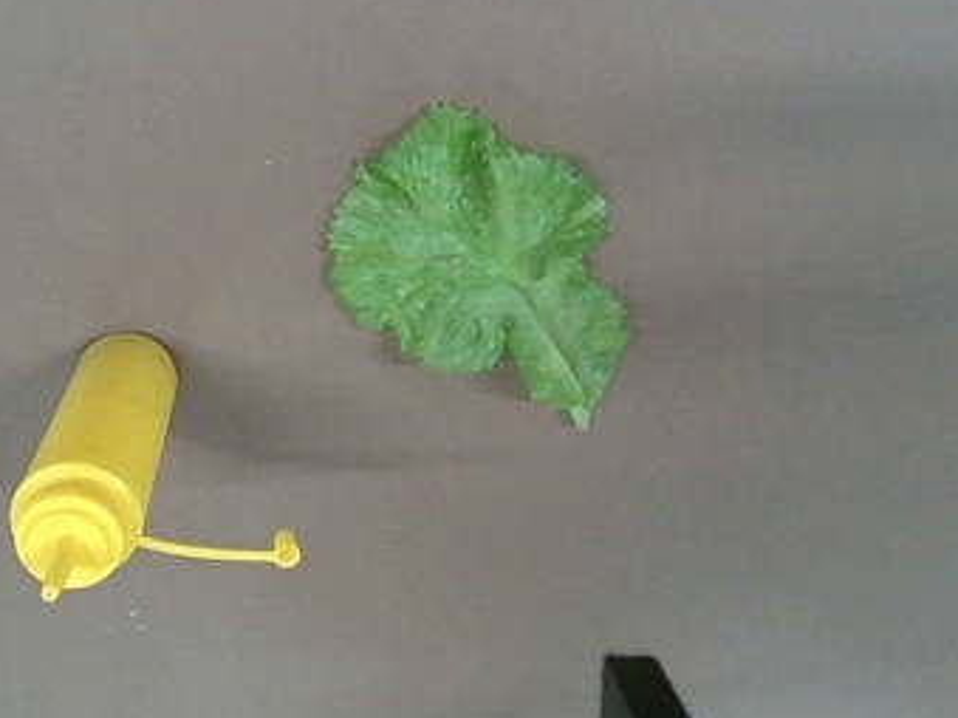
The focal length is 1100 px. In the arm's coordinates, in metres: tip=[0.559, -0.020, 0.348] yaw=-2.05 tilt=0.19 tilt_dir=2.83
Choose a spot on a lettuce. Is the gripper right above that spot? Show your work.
Lettuce: at (481, 252)
Spot straight below the gripper: (306, 183)
Offset right in the picture ≈ 0.079 m
Offset up in the picture ≈ -0.030 m
Picture right, in the arm's axes = (cos(yaw), sin(yaw)) = (cos(-2.05), sin(-2.05)) = (-0.461, -0.887)
Picture up, in the arm's axes = (-sin(yaw), cos(yaw)) = (0.887, -0.461)
Move = offset right × picture right + offset up × picture up = 0.079 × (-0.461, -0.887) + (-0.030) × (0.887, -0.461) = (-0.063, -0.056) m
Goal = tip + move = (0.559, -0.020) + (-0.063, -0.056) = (0.496, -0.076) m
Length of the move = √((-0.063)² + (-0.056)²) = 0.084 m
Lined up (within 0.02 m)? 0.084 ≥ 0.02, so no
